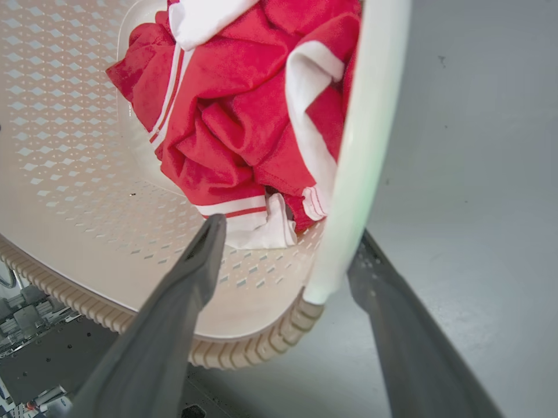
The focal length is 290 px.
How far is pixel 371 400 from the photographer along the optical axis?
27.2cm

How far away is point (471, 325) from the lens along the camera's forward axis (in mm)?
226

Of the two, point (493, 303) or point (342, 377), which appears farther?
point (342, 377)

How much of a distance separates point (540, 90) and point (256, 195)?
0.672 feet

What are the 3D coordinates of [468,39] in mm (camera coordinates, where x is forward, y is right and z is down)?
(189, 129, -116)

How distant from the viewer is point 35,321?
351 mm

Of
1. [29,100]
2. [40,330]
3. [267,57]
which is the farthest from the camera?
[40,330]

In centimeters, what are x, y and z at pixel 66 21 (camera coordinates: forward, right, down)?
(26.7, -21.0, -18.5)

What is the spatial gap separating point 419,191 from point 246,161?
138 millimetres

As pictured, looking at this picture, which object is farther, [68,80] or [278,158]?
[68,80]

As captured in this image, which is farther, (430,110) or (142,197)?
(142,197)

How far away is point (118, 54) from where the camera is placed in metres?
0.31

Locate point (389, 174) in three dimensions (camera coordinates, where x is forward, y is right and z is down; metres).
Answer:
(0.231, 0.089, -0.028)

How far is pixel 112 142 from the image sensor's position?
1.062 ft

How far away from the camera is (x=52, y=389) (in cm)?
33.5

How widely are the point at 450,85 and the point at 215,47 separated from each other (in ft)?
0.57

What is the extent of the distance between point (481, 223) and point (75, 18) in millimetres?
410

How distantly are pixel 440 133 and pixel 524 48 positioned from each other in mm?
70

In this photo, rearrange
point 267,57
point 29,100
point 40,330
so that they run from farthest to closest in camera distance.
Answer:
point 40,330
point 29,100
point 267,57

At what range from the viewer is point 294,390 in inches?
12.33

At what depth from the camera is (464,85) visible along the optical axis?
0.20 meters

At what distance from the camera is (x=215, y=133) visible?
22.0 centimetres

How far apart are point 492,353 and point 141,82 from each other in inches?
15.87
